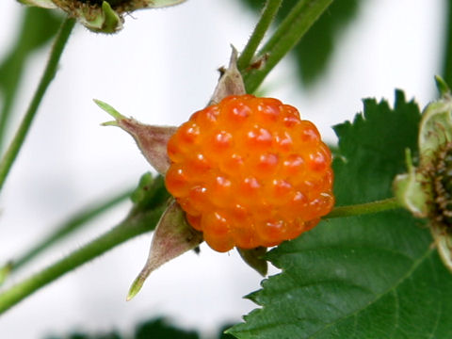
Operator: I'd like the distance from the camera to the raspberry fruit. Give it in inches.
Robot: 4.8 inches
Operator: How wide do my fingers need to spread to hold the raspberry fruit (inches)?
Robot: 0.6 inches
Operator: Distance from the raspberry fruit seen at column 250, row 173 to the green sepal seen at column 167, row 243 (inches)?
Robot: 0.4 inches
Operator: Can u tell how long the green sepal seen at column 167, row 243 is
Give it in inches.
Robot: 0.4 inches
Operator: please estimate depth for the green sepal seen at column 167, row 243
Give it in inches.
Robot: 4.9 inches
